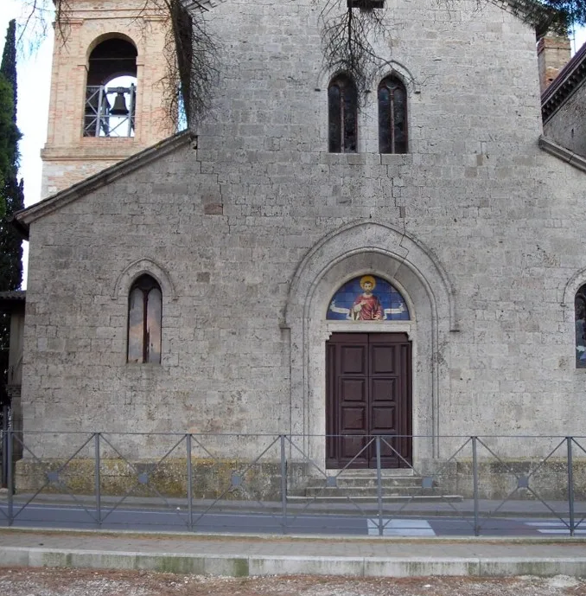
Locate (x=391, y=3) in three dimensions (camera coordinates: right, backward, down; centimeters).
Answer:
(174, -1417, -520)

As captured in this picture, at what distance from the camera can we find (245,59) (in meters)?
13.9

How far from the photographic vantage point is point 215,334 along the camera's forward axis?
13.1m

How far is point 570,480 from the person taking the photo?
895 cm

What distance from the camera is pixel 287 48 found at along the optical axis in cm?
1395

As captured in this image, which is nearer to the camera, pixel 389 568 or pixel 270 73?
pixel 389 568

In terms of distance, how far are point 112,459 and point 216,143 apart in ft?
17.8

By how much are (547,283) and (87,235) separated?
7638 millimetres

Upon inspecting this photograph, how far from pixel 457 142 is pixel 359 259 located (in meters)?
2.64

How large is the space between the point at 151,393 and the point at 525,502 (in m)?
6.12

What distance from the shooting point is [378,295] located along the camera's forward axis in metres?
13.9

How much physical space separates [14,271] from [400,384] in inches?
633

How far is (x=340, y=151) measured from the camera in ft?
45.7

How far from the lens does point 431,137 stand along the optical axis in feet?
45.1

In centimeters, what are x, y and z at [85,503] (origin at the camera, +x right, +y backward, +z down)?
(-308, -1214, 303)

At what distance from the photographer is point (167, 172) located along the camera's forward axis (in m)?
13.5

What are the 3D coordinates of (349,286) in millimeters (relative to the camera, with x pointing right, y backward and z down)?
(979, -13928, -196)

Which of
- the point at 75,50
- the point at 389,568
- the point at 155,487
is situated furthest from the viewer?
the point at 75,50

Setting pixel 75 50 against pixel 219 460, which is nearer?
pixel 219 460

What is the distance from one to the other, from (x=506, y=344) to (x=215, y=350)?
474 centimetres

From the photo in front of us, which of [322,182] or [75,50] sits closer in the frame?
[322,182]

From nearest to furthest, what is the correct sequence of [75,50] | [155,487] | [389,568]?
1. [389,568]
2. [155,487]
3. [75,50]

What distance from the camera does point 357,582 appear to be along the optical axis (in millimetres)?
7454
